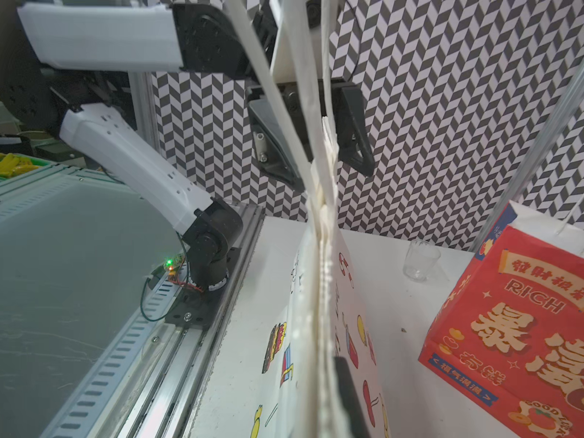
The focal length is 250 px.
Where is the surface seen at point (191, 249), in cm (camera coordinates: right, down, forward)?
(-15.5, 4.6, 39.7)

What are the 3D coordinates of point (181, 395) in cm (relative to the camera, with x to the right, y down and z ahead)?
(-14.1, 21.3, 32.2)

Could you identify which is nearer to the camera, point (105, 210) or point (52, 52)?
point (52, 52)

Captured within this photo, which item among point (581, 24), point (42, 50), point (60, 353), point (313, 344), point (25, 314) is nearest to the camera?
point (313, 344)

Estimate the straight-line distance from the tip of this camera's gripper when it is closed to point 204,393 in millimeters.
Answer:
313

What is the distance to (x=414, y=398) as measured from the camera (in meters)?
0.354

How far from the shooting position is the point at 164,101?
62.6cm

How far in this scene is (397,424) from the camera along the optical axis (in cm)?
32.2

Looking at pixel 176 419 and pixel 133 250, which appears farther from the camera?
pixel 133 250

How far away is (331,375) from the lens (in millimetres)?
67

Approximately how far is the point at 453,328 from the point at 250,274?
36.9 centimetres

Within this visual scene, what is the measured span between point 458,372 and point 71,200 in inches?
33.26

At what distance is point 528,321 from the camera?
273 mm

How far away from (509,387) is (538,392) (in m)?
0.031

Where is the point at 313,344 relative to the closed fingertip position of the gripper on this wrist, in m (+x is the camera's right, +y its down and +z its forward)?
(-0.006, -0.018, -0.016)

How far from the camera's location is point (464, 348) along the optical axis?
334mm

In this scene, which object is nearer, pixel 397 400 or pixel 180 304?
pixel 397 400

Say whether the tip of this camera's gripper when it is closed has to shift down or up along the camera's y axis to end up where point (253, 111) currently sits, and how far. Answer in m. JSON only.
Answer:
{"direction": "up", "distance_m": 0.145}

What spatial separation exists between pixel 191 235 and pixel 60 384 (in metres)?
0.219

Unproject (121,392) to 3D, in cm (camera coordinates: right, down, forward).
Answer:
(-20.9, 20.1, 31.5)

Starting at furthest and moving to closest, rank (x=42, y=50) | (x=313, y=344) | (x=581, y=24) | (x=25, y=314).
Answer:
(x=581, y=24) > (x=25, y=314) > (x=42, y=50) > (x=313, y=344)

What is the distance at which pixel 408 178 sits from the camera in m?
0.678

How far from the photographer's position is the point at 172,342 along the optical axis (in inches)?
14.74

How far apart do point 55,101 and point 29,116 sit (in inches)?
1.24

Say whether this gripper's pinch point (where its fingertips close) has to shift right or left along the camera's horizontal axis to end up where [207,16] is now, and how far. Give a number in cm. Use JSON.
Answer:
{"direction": "left", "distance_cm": 9.6}

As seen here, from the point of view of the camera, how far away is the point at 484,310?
0.304 metres

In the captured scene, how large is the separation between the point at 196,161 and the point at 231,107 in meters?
0.168
